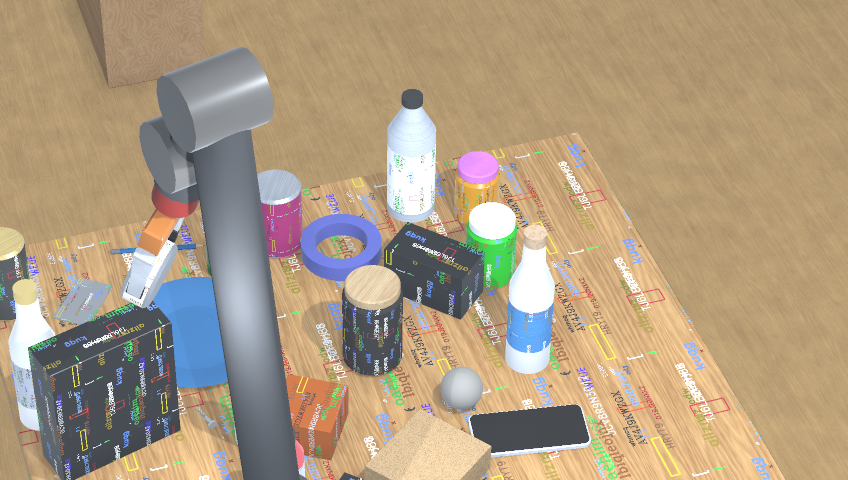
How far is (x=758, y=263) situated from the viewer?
4.322 metres

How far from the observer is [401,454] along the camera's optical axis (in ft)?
9.415

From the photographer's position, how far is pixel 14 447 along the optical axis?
155.20 inches

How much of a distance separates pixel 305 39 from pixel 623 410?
2.011 meters

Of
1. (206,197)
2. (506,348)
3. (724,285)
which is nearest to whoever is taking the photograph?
(206,197)

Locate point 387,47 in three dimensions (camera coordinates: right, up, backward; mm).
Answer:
(-78, 411, -4805)

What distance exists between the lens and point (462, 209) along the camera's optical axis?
3.234 meters

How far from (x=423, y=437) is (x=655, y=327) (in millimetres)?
409

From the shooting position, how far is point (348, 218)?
10.595 ft

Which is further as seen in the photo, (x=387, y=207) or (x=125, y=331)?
(x=387, y=207)

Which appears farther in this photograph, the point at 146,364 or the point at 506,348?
the point at 506,348

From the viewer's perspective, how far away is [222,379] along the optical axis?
300.1 centimetres

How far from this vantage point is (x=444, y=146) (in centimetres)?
456.5

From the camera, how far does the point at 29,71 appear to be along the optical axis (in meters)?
4.724

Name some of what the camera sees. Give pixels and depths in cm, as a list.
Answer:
- card (82, 301): 312.8 cm

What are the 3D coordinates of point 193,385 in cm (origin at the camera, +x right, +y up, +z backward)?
(-30.7, -19.3, -299.1)

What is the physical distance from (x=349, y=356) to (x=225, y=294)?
26.29 inches

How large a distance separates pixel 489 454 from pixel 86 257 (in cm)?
68.8
